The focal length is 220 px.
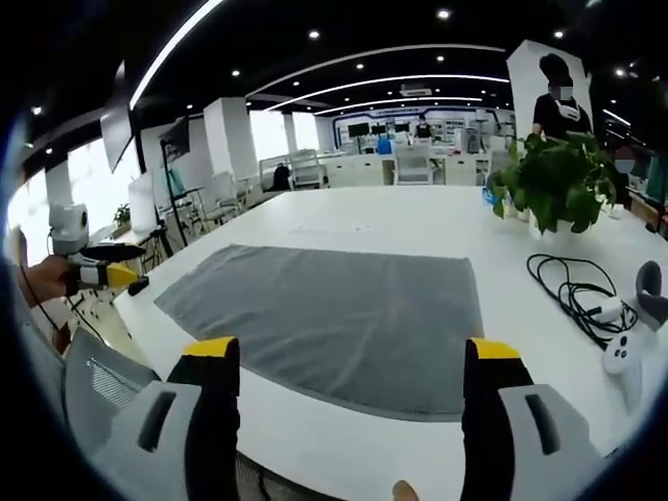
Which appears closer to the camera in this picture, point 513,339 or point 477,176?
point 513,339

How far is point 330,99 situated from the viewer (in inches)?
226.53

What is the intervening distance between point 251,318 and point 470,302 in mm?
376

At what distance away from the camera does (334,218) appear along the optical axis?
0.77m

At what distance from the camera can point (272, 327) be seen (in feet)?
1.07

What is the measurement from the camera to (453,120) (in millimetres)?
5357

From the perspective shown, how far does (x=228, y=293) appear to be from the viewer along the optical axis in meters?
0.42

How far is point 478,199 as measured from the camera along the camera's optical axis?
0.77 m

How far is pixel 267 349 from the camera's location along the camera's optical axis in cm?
28.6

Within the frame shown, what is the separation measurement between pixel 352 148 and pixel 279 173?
3.63 meters

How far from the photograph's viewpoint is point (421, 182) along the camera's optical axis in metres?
2.58

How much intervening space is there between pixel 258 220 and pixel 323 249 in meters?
0.48

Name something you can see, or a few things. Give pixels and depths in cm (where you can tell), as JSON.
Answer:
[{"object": "towel", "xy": [339, 314], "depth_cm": 34.0}, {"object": "potted plant", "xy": [555, 186]}, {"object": "table", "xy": [344, 213], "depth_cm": 79.7}, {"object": "coiled cable", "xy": [569, 287]}]

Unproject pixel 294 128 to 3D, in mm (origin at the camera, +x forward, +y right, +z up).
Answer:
(5809, -1495, 3390)

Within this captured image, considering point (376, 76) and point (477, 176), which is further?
point (376, 76)

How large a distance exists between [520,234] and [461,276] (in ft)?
0.97

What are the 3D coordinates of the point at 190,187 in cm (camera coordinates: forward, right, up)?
(402.1, -354.1, 127.3)
